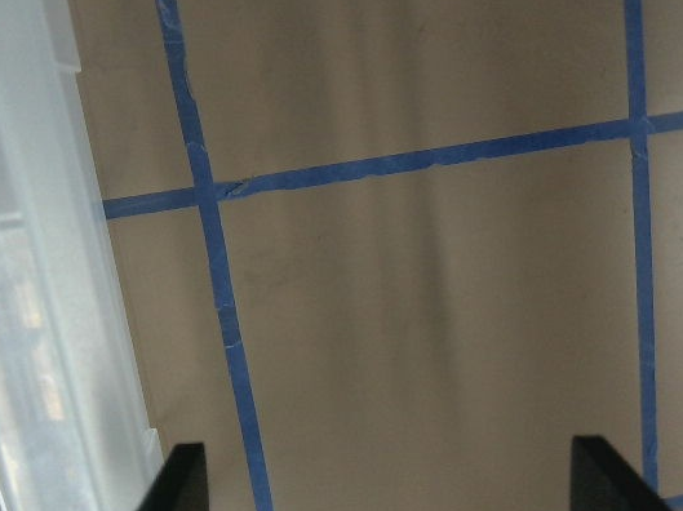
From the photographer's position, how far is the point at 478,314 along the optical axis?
34.4cm

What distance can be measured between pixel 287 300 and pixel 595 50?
0.212 metres

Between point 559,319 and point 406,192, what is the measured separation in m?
0.119

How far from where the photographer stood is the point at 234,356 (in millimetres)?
336

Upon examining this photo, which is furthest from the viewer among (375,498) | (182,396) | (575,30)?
(375,498)

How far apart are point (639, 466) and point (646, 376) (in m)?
0.061

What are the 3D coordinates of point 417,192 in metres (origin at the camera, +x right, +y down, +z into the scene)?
(0.041, -0.034, 0.324)

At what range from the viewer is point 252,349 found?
1.101 ft

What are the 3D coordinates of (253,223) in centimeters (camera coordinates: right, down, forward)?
(-4.7, -1.7, 31.9)

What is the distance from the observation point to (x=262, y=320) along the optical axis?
332mm

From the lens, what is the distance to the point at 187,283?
0.323 meters

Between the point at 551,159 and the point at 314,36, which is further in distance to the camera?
the point at 551,159

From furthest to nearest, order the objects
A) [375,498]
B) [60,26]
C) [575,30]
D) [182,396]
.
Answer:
[375,498], [182,396], [575,30], [60,26]

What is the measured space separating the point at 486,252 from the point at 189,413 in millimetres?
190

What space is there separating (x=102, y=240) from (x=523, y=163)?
22.7 centimetres

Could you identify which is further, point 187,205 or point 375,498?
point 375,498

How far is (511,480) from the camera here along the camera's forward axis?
0.373 meters

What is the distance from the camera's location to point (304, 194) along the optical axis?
0.318 meters

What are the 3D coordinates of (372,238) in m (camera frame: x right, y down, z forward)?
(0.017, -0.010, 0.327)

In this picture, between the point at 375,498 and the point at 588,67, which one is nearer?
the point at 588,67

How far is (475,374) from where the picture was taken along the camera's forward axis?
0.353m

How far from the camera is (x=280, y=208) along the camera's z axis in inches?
12.54

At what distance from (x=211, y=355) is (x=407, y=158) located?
6.00 inches
